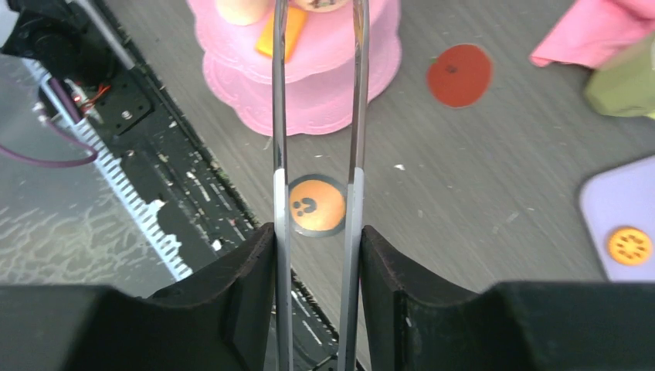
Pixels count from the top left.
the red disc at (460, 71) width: 8.5 cm
